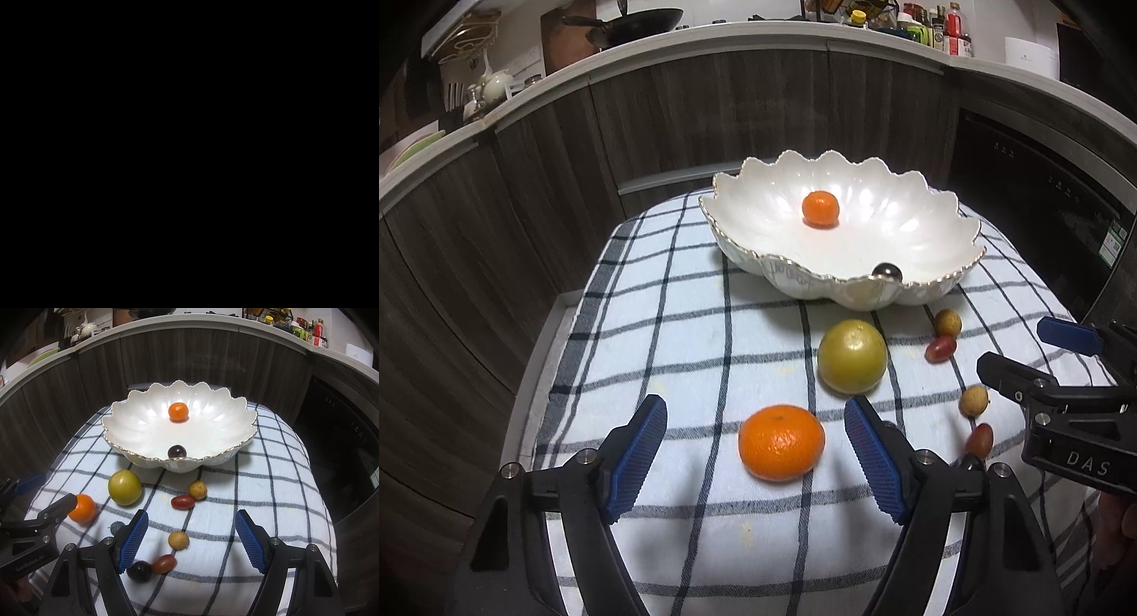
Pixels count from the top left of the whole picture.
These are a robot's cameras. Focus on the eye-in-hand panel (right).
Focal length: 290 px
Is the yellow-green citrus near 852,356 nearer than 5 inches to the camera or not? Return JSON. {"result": false}
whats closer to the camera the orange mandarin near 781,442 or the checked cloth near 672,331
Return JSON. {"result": "orange mandarin"}
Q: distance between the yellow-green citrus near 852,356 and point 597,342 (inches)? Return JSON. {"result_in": 8.2}
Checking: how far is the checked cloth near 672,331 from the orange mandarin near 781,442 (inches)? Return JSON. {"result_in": 5.5}
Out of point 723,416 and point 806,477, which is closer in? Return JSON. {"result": "point 806,477"}
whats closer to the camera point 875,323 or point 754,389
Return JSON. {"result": "point 754,389"}
